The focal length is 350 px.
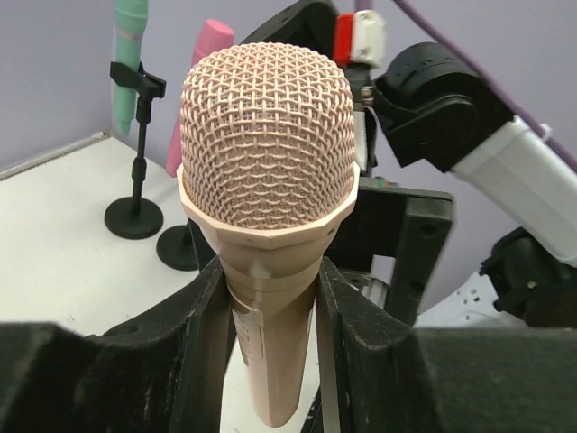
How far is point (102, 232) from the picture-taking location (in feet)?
2.179

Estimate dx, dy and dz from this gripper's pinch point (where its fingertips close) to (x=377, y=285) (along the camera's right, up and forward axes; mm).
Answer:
(57, -19, 57)

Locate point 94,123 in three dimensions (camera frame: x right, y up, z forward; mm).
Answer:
(-469, 233, 834)

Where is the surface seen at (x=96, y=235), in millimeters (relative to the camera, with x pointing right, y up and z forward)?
(-363, -28, 652)

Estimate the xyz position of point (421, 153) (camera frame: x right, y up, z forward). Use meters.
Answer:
(0.087, 0.044, 0.233)

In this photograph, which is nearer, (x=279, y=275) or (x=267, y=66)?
(x=267, y=66)

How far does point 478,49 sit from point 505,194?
1.176ft

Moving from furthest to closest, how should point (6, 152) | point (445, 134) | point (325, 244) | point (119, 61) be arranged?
point (6, 152), point (119, 61), point (445, 134), point (325, 244)

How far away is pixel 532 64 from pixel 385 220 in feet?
1.627

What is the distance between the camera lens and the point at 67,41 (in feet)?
2.171

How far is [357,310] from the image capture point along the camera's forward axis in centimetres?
8.8

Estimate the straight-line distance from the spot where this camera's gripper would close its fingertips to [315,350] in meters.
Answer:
0.544

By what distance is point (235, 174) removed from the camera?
8.0 centimetres

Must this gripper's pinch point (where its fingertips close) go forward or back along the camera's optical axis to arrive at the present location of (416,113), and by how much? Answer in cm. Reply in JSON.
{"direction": "forward", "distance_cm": 6.9}

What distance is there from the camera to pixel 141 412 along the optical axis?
0.059 metres

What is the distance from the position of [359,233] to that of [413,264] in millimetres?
34

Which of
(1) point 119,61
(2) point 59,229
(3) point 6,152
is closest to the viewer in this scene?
(1) point 119,61

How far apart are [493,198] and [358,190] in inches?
6.46

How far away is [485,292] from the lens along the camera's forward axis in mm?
389

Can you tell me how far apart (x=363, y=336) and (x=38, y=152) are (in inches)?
34.63

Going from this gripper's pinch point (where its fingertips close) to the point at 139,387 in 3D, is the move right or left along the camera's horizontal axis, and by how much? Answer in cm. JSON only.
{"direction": "left", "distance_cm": 1.7}

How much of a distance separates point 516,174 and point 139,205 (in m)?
0.636

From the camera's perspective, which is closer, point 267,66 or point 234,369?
point 267,66

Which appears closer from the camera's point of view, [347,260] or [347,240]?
[347,240]

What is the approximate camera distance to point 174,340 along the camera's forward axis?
0.068m

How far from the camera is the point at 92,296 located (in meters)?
0.570

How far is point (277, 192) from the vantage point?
82 mm
